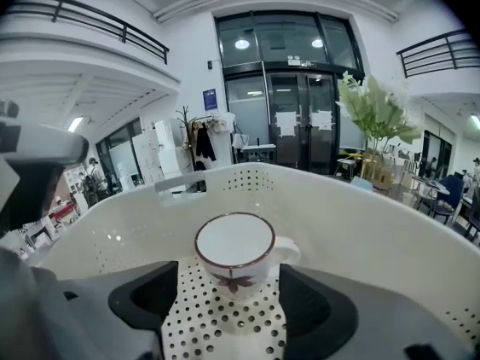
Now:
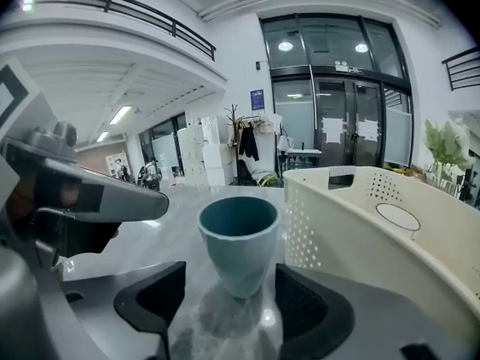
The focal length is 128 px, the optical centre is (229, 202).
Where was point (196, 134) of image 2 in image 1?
[151, 139]
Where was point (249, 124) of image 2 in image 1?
[202, 125]
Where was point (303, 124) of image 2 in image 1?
[257, 120]
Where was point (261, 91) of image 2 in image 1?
[213, 91]
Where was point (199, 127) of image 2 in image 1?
[154, 132]
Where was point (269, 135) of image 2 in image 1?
[224, 134]
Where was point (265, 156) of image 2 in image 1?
[222, 155]
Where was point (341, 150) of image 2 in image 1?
[296, 142]
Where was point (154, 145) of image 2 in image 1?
[112, 154]
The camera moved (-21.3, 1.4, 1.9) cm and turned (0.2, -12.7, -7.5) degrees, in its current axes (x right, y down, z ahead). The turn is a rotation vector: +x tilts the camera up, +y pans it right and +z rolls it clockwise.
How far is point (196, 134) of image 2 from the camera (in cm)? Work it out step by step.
In image 1: (151, 139)
Lens distortion: too large to triangulate
Estimated depth ≈ 291.1 cm
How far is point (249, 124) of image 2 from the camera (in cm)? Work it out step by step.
In image 1: (202, 125)
Lens distortion: too large to triangulate
Estimated depth ≈ 247.5 cm
